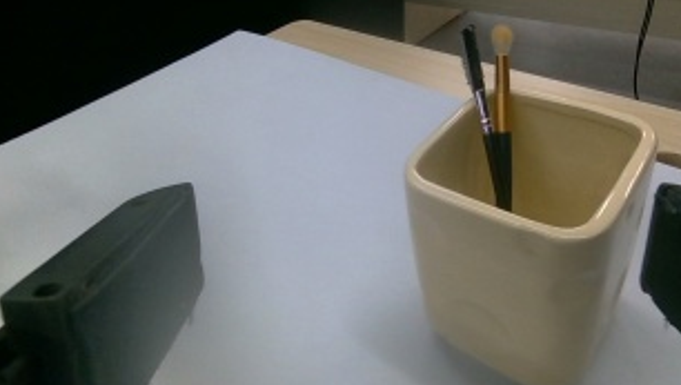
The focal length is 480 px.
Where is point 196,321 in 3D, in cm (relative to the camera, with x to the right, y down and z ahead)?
(-8.6, 7.7, 30.1)

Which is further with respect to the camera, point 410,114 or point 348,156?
point 410,114

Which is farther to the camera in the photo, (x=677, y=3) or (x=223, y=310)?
(x=677, y=3)

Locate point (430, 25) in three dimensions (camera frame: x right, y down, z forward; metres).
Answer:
(0.386, -0.712, 2.006)

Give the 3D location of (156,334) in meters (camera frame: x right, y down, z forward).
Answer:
(-0.029, 0.022, 0.079)

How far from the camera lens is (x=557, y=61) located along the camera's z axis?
1.631 m

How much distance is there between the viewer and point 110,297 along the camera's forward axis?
65mm

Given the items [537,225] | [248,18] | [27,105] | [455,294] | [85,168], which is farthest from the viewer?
[248,18]

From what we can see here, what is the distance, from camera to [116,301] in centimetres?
6.7

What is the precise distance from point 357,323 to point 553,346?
0.374 feet

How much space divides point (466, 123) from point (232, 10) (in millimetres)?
962

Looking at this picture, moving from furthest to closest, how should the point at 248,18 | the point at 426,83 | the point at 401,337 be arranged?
the point at 248,18 > the point at 426,83 > the point at 401,337

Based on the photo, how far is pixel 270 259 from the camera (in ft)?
1.072

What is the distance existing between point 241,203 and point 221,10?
0.792 m

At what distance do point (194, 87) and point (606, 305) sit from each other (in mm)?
480

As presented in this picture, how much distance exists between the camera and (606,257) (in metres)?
0.160

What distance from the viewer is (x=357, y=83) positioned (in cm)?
48.4

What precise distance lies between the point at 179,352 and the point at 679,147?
381 millimetres

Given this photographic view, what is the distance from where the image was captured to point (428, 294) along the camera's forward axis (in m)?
0.230

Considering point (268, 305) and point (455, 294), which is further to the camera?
point (268, 305)

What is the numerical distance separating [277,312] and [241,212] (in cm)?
10.2

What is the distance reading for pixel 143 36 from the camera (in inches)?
37.38

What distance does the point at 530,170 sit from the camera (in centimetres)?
23.7
